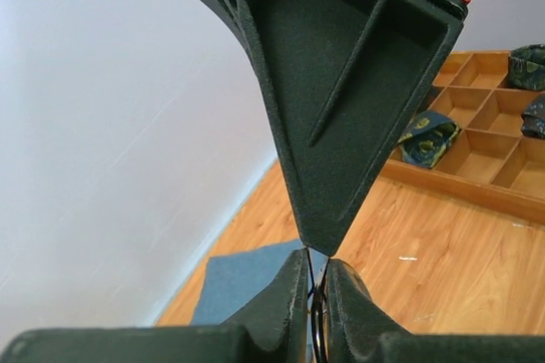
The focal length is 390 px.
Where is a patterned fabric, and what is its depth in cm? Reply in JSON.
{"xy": [430, 134], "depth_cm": 58.1}
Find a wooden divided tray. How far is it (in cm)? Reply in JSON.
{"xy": [537, 180], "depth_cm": 50.3}
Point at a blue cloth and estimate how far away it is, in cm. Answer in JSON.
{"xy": [236, 276], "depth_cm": 66.1}
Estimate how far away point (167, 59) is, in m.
0.696
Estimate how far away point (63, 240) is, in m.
0.631
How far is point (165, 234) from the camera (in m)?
0.750
